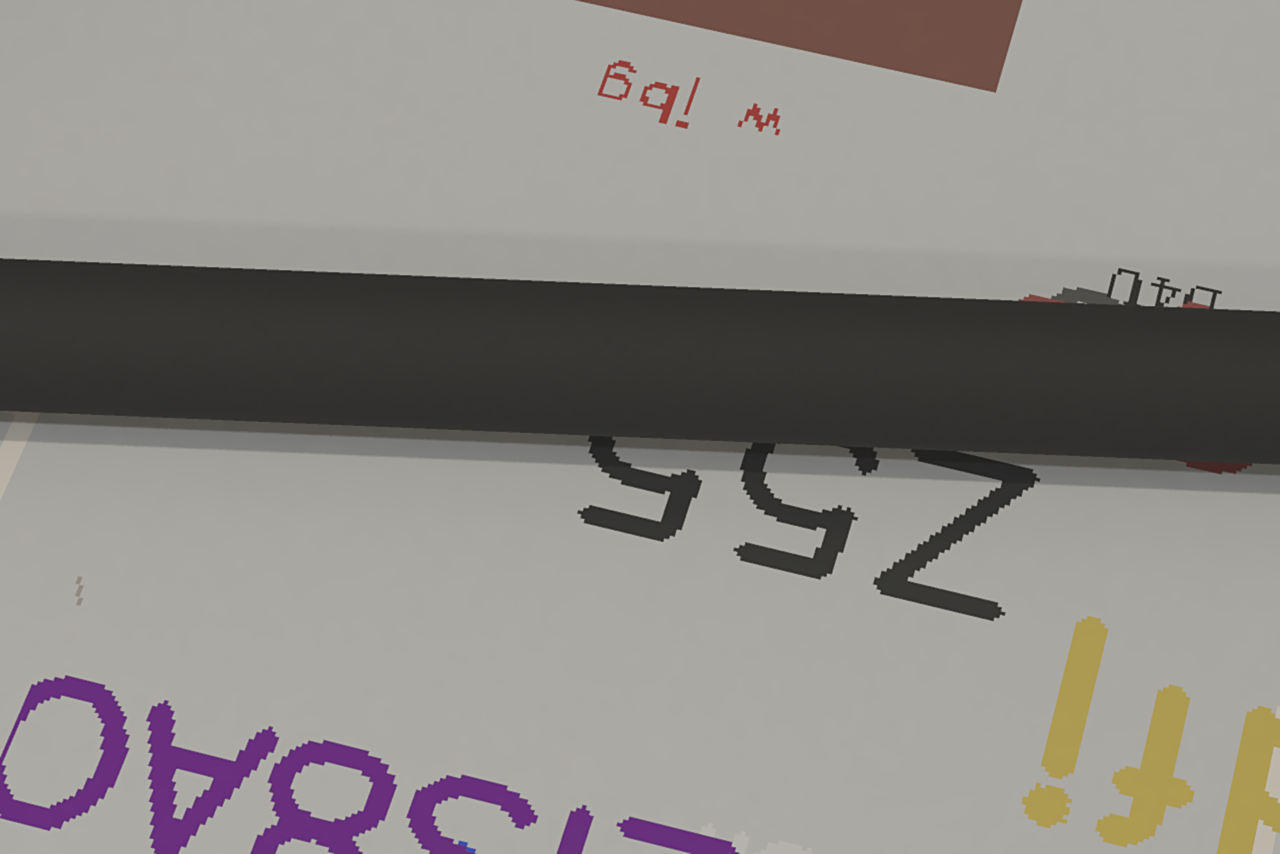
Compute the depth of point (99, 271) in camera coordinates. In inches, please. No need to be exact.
about 24 inches
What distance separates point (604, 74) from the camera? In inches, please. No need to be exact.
about 26 inches
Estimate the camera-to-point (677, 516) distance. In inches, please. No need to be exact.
about 24 inches
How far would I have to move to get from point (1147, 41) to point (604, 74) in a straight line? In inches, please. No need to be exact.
about 4 inches
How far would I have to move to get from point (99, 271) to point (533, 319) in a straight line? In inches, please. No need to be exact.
about 3 inches
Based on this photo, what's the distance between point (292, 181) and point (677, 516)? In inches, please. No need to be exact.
about 4 inches
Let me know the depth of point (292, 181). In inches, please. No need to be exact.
about 26 inches
